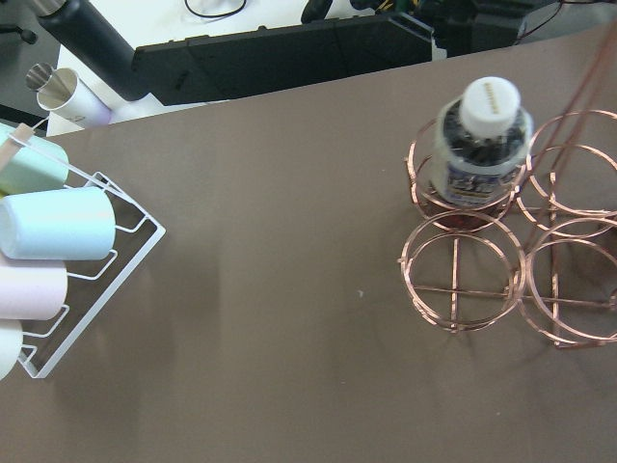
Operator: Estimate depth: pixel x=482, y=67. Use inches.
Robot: Estimated at 19.5 in.
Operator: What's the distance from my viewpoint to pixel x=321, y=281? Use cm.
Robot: 47.2 cm from the camera.
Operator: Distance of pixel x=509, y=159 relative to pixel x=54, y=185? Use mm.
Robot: My estimate is 434 mm.
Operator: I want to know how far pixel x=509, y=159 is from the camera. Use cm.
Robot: I'd say 30.7 cm.
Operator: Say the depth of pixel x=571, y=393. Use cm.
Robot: Pixel x=571, y=393 sits about 39.1 cm away.
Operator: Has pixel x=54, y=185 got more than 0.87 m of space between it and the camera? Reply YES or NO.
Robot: NO
